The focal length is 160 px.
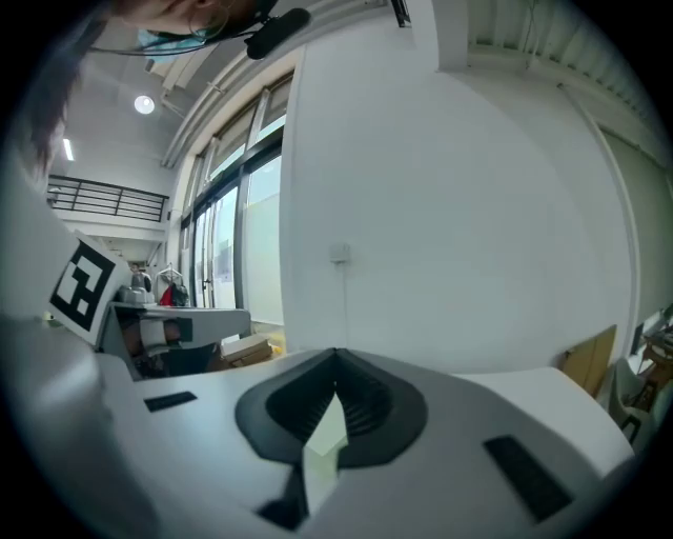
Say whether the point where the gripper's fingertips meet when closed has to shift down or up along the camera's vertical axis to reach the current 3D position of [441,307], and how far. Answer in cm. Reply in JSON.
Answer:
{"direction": "down", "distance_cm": 9.4}

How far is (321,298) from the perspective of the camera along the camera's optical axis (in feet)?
2.55

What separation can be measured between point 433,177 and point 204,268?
9.280 ft

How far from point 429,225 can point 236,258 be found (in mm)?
1772

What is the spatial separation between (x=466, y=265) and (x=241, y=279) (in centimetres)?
189.1

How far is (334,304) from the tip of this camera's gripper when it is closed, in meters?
0.65

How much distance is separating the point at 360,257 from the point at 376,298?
196 mm

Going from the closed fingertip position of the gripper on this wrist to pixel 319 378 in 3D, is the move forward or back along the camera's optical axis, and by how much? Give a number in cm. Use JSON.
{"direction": "back", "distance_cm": 2.2}

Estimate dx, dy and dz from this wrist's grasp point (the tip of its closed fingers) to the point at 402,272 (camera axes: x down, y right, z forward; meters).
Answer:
(-0.047, 0.274, 0.516)

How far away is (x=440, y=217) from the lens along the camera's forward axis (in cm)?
55.8

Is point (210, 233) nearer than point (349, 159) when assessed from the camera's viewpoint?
No

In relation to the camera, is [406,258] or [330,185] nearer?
[406,258]

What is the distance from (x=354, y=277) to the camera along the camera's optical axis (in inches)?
27.97

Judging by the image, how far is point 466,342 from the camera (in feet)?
1.62

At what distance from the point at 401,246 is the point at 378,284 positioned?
18.8cm

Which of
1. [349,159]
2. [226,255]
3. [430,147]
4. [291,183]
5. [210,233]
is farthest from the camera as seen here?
[210,233]

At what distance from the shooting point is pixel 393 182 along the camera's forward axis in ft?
2.10

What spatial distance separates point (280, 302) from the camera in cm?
135.3

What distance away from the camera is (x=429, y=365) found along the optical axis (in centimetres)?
54.7

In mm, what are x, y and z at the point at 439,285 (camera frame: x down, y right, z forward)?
(60, 400, 557)

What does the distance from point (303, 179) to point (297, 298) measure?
2.291ft

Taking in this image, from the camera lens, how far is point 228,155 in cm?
206.1

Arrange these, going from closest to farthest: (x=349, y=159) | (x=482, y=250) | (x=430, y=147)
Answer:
(x=482, y=250) < (x=430, y=147) < (x=349, y=159)

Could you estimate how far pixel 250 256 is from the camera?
5.139 ft

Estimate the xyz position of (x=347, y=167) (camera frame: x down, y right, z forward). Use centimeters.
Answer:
(-53.7, 5.2, 73.6)

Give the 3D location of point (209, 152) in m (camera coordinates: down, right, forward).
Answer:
(-2.778, -2.992, 2.543)

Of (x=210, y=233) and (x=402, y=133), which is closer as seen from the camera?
(x=402, y=133)
